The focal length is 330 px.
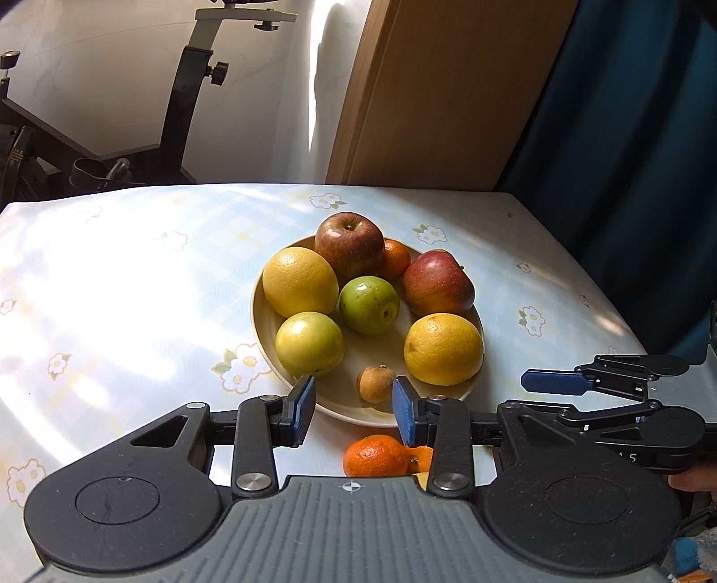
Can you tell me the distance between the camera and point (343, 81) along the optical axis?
0.451 m

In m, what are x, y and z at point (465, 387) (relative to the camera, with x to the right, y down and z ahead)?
(0.084, 0.064, 0.244)

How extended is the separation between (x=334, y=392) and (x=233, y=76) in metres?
0.977

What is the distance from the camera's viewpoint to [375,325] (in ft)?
0.841

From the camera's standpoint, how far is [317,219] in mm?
380

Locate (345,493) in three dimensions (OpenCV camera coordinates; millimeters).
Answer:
(-2, 36, 57)

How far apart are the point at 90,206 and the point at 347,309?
35.0 centimetres

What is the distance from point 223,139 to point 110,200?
731 mm

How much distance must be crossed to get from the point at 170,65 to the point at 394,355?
0.975 meters

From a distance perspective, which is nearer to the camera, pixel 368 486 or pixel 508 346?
pixel 368 486

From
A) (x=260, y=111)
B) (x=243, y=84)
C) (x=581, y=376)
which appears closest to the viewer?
(x=581, y=376)

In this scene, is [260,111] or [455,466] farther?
[260,111]

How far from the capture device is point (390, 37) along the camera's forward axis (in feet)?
1.065

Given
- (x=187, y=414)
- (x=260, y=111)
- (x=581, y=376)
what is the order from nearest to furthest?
(x=187, y=414)
(x=581, y=376)
(x=260, y=111)

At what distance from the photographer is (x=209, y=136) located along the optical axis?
2.934 feet

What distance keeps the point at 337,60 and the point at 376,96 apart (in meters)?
0.165

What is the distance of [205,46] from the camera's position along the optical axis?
18.66 inches

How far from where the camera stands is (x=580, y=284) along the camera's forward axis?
0.448m

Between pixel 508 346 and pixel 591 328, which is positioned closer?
pixel 508 346

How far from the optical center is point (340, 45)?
443 mm

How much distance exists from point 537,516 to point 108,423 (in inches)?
9.71

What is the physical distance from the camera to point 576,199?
507mm

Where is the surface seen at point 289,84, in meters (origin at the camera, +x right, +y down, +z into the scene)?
(-0.185, -0.611, 0.773)
